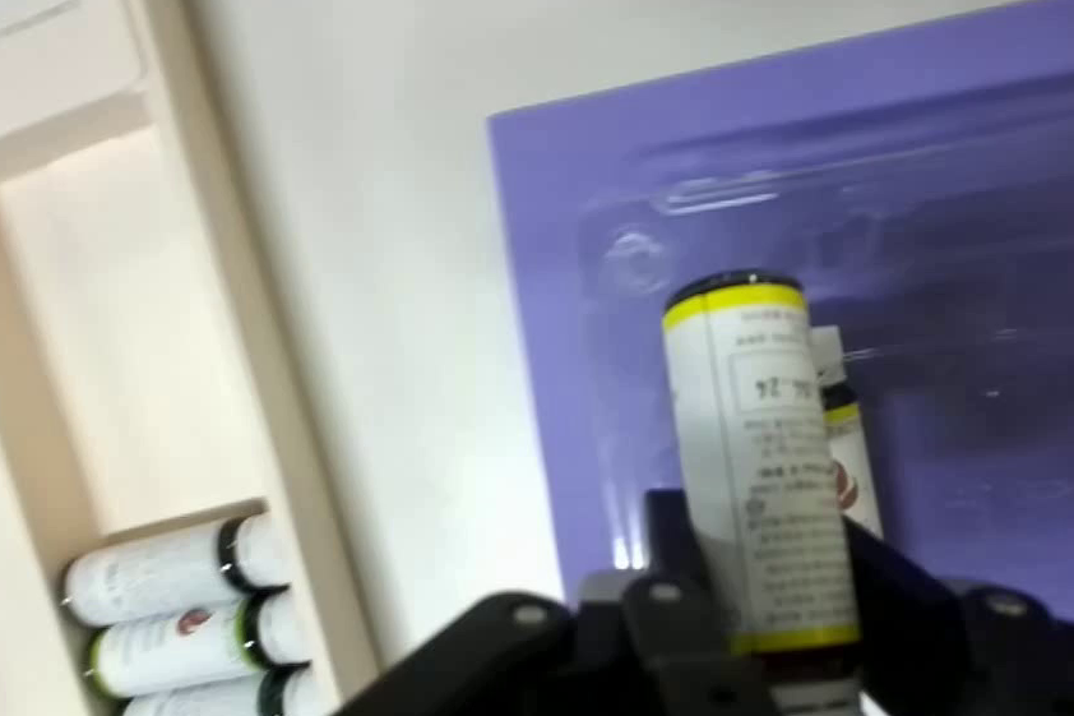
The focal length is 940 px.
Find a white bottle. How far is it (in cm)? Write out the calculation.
Location: (195, 646)
Edge pixels: (186, 610), (199, 683)
Apparent size = √((199 - 186)² + (683 - 610)²) = 74 px
True size ≈ 2.2 cm
Distance = focal length × true size / apparent size = 940 × 2.2 / 74 = 27.9 cm
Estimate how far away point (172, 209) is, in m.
0.28
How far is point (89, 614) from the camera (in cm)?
28.7
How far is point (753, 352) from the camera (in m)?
0.15
